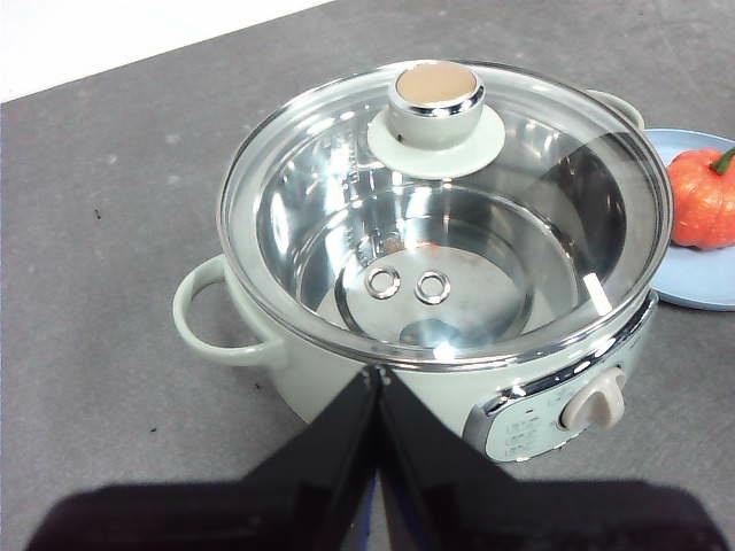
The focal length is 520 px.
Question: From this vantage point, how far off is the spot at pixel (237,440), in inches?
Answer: About 14in

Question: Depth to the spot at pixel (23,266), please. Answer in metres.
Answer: About 0.47m

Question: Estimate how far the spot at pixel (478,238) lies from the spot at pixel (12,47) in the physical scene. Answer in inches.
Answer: About 24in

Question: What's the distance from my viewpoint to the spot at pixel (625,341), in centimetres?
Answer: About 24cm

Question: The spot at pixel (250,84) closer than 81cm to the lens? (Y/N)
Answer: Y

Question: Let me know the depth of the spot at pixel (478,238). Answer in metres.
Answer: About 0.37m

